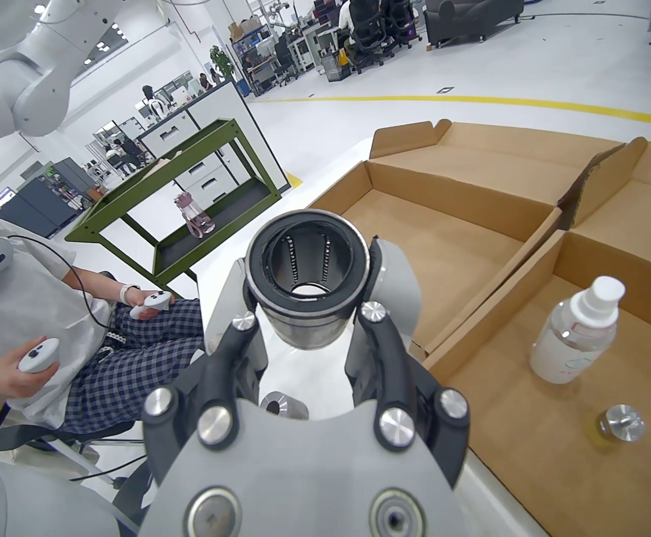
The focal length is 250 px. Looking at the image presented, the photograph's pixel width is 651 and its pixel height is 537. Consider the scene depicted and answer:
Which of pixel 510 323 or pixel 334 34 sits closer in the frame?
pixel 510 323

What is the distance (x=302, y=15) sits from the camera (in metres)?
4.67

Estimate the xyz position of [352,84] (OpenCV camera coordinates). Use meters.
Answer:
(0.551, -2.494, 3.442)

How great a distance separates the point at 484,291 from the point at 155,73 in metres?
7.42

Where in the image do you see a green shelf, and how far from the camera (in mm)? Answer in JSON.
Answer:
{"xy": [193, 203], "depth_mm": 1149}

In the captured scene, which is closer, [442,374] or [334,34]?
[442,374]

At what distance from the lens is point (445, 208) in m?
0.37

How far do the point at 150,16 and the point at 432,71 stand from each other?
20.297 ft

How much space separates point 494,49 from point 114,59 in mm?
6885

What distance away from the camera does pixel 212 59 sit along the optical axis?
528.0cm

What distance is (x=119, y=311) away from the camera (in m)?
0.66

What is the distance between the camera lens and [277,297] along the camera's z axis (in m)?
0.10

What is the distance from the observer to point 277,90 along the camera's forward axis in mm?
5512

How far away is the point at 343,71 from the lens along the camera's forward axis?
148.68 inches

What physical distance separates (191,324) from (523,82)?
2.58 metres

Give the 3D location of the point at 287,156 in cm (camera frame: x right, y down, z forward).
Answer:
(-30.0, -107.5, 263.0)

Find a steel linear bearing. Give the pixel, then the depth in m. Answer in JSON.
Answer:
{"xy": [306, 277], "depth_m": 0.146}

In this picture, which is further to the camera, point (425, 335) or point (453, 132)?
point (453, 132)

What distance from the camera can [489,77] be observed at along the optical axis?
189.6 centimetres
